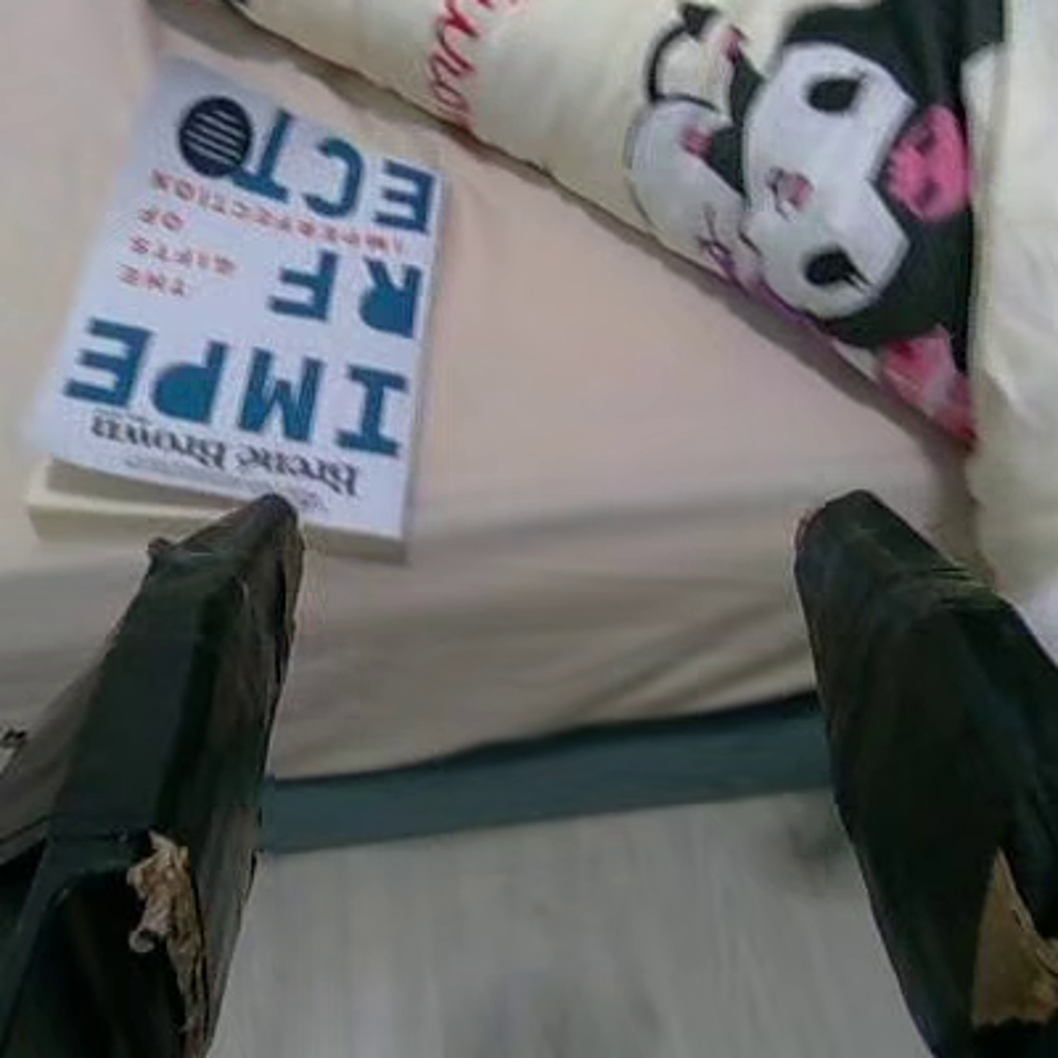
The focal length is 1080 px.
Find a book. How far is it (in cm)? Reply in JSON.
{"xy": [242, 350], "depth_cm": 44.3}
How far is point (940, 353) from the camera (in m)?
0.420
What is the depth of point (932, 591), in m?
0.083
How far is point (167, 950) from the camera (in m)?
0.066
